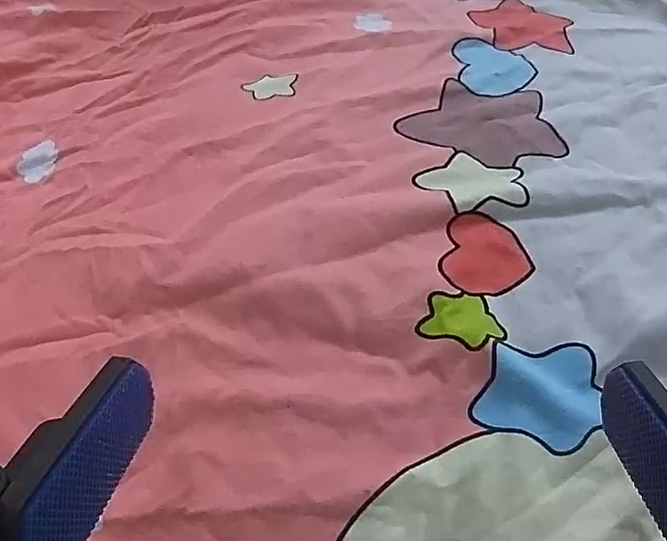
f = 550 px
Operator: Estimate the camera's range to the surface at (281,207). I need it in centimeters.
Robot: 26.7 cm.
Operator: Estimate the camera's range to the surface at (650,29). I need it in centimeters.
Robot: 35.6 cm.
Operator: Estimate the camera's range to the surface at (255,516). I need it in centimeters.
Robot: 19.4 cm.
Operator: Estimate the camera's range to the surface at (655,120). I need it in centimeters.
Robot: 29.8 cm.
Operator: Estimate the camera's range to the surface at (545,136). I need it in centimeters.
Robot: 29.3 cm.
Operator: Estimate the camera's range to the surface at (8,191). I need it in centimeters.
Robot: 28.9 cm.
